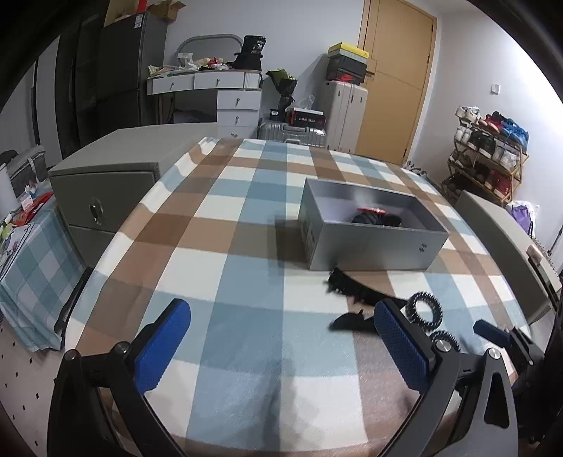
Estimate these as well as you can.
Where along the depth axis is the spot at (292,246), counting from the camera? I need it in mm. 258 millimetres
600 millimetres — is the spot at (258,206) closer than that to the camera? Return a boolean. true
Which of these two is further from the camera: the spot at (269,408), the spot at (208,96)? the spot at (208,96)
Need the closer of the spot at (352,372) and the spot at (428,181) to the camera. the spot at (352,372)
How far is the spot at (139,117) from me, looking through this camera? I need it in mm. 1302 millimetres
